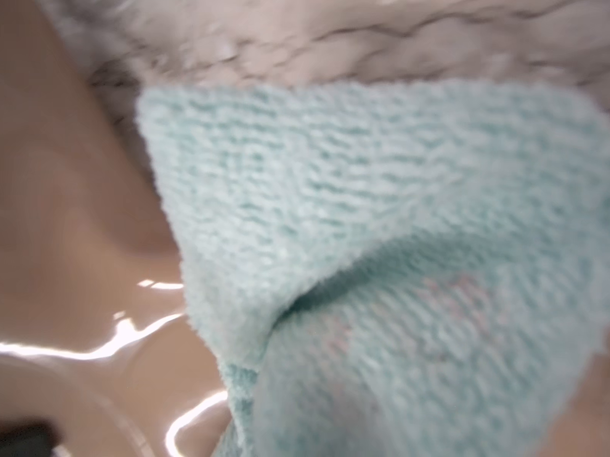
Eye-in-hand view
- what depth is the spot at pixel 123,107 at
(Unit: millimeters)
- Approximately 130 mm.
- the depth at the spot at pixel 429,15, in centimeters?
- I'd estimate 9 cm.
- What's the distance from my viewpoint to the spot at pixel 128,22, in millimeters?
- That's 125 mm.
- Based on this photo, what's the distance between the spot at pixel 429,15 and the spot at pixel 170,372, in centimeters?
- I get 15 cm.
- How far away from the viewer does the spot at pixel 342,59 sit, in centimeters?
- 10 cm from the camera.
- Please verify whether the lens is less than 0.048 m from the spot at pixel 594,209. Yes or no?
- No
